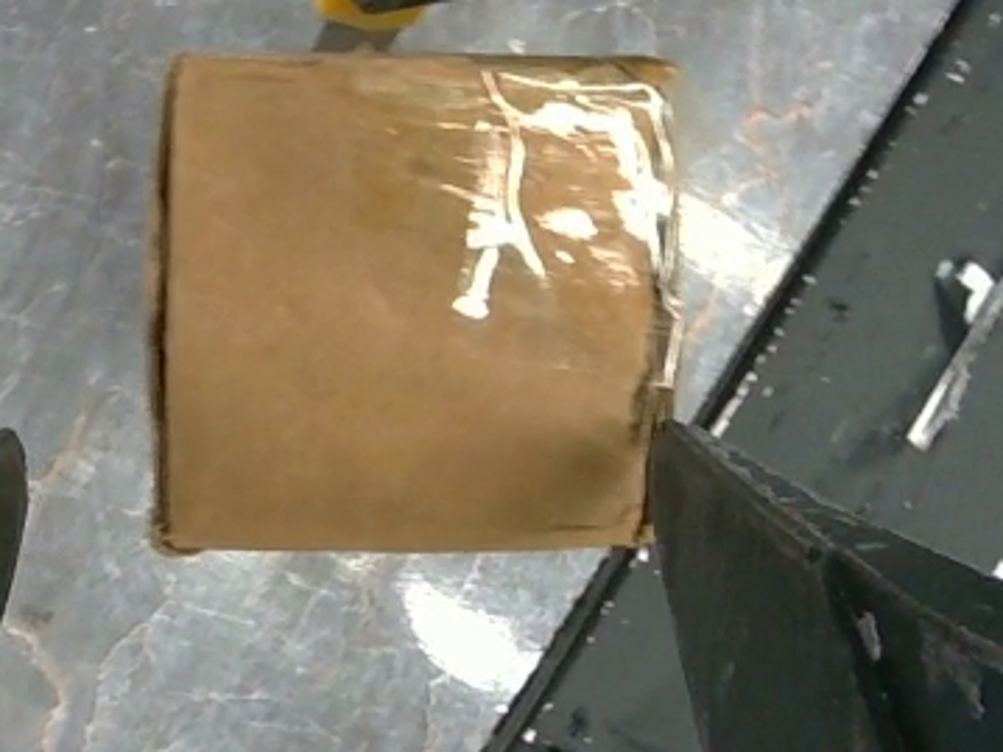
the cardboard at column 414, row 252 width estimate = 7.3 cm
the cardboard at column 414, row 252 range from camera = 15.2 cm
